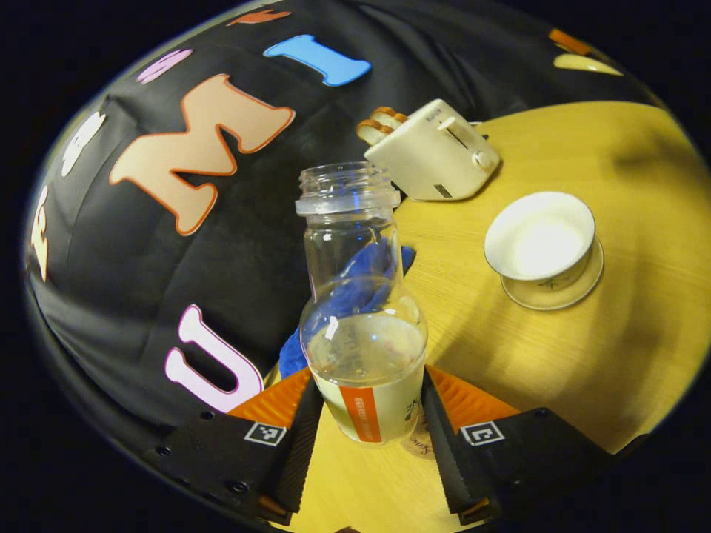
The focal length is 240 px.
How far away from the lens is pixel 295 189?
1.503 ft

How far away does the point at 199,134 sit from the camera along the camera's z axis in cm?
33.5

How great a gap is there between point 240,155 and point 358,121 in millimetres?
274

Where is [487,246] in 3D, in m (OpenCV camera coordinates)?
(0.098, -0.017, 0.157)

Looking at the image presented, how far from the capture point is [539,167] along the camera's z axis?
0.23 metres

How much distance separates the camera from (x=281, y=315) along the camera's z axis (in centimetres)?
51.9

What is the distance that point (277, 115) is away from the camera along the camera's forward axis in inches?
15.22

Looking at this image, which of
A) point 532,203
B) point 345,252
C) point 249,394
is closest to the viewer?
point 345,252

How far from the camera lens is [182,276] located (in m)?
0.41

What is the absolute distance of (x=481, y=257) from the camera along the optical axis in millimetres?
236

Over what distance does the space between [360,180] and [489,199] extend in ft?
0.94

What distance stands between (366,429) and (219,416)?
0.262 ft

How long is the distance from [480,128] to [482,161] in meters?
0.36

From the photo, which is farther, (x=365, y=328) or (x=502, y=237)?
(x=502, y=237)

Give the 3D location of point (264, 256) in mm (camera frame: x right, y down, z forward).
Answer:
(-191, -24, 473)

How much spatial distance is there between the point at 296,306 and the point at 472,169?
46.9 centimetres

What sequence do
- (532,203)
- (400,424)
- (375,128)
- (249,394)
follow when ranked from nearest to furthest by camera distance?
(400,424), (532,203), (375,128), (249,394)

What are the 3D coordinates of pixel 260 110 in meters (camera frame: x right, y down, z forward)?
(-0.210, -0.373, 0.368)

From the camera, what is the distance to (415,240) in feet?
1.24

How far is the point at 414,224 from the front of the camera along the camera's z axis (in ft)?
1.39

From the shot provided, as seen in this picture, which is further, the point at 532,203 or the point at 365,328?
the point at 532,203

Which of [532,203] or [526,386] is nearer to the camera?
[526,386]

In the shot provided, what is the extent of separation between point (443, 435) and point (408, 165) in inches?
14.51
